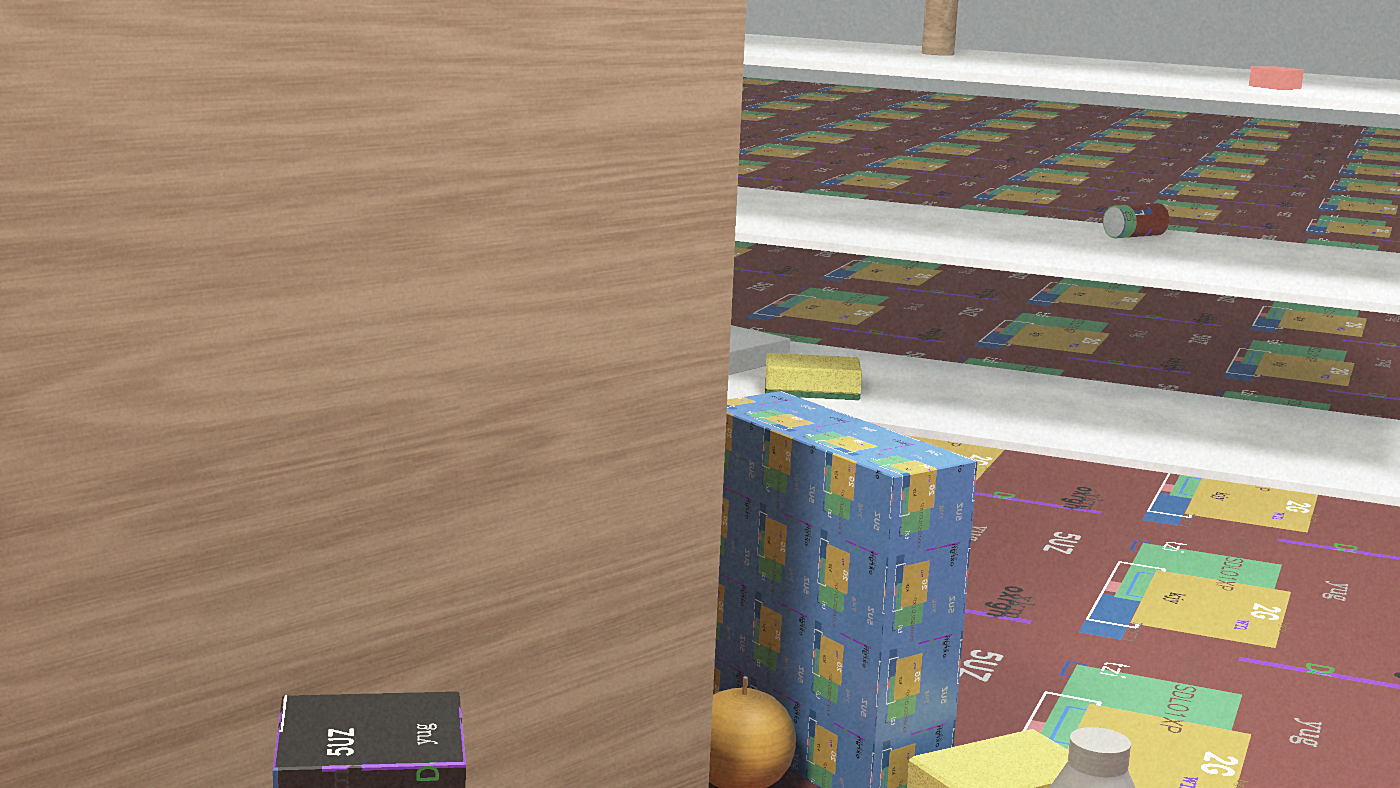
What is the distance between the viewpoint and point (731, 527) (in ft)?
3.73

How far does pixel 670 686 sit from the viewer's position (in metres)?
0.99

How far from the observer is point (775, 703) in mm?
1082

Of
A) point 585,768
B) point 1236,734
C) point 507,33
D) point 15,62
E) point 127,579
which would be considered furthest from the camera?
point 1236,734

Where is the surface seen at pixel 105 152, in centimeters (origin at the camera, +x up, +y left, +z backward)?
(8.8, 21.8, -69.5)

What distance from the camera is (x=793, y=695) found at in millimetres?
1106

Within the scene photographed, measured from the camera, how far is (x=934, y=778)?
3.405 ft

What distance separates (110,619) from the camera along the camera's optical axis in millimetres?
737

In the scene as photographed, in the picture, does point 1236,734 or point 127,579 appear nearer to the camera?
point 127,579

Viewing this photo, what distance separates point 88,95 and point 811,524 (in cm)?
51.5

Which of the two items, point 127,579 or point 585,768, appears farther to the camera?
point 585,768

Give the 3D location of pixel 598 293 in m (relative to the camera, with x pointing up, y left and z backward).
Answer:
(0.047, 0.048, -0.892)

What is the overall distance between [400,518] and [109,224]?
0.643ft

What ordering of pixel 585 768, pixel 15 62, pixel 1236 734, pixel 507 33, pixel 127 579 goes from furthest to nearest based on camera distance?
pixel 1236 734 → pixel 585 768 → pixel 507 33 → pixel 127 579 → pixel 15 62

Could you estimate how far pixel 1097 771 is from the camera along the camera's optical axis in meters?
0.94

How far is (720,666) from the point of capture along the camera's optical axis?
1161mm

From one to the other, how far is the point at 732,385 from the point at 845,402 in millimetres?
124

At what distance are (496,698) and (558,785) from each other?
7.2 cm

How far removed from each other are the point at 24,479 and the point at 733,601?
0.53 metres

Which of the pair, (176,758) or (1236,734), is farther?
(1236,734)

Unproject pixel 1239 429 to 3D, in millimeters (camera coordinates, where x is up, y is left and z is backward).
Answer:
(-35, -536, -1884)

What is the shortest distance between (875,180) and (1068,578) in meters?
2.15

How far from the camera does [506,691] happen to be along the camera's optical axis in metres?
0.90
